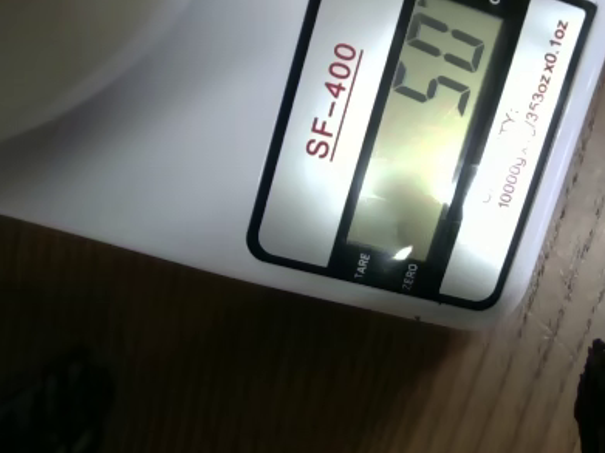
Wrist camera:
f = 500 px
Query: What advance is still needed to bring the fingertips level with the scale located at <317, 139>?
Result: That'd be 2.3 centimetres.
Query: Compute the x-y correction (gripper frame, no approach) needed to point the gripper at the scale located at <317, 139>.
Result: Shift 0.5 centimetres to the left and 4.0 centimetres up.
